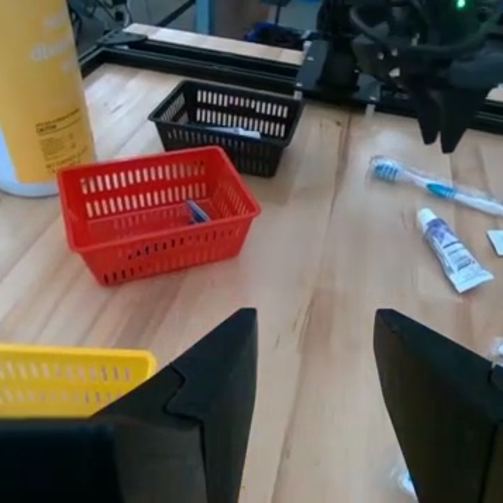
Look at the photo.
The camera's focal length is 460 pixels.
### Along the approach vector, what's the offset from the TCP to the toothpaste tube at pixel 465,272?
Approx. 29.2 cm.

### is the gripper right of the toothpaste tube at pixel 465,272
No.

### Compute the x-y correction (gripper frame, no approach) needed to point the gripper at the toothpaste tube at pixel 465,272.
Right: 16.2 cm, down: 10.4 cm.

